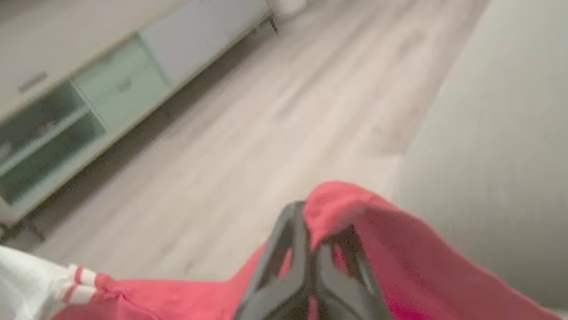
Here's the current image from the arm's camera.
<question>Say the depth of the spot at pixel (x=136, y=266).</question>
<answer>1.50 metres</answer>
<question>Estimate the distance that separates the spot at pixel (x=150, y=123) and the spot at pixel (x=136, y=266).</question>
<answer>1.46 metres</answer>
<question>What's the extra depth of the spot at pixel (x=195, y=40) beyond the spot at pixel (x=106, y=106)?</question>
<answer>0.42 metres</answer>
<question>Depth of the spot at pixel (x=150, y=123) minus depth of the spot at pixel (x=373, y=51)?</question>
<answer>0.71 metres</answer>
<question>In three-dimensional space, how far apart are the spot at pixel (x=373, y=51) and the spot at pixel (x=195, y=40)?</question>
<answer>1.09 metres</answer>
